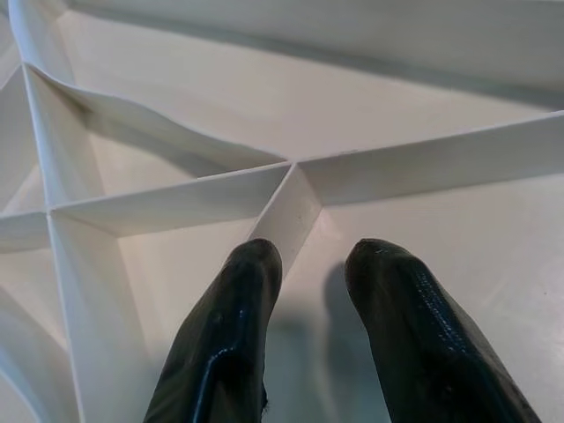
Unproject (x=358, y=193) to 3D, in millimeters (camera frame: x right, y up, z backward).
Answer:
(25, 7, -123)

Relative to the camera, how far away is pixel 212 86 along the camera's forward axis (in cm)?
16.4

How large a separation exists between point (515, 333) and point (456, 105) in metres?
0.074

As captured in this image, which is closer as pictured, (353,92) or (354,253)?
(354,253)

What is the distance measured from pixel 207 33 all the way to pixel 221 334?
0.158m

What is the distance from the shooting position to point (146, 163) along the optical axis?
16.8 centimetres

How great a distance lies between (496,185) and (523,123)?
28 millimetres

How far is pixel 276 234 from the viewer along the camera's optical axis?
112 millimetres

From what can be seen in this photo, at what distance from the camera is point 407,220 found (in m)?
0.119

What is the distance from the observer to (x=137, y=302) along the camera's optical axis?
0.146 meters

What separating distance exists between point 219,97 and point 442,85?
0.092 metres

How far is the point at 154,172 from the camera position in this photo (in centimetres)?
16.4

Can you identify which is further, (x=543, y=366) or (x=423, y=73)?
(x=423, y=73)

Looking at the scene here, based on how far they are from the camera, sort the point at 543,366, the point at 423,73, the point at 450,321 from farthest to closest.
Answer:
the point at 423,73 > the point at 543,366 > the point at 450,321

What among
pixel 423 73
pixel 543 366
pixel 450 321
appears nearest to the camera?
pixel 450 321

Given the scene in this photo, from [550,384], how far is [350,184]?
73mm

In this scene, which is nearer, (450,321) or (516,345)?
(450,321)

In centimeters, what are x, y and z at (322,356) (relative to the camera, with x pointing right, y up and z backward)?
(1.1, -4.4, -10.9)

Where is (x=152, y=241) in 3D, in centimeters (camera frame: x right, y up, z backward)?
(-5.7, -1.2, -15.3)

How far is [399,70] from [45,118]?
0.155 metres

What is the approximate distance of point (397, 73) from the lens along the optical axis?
0.135 metres

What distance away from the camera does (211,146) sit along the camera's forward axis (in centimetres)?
13.5

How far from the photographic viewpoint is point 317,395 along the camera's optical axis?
0.106m
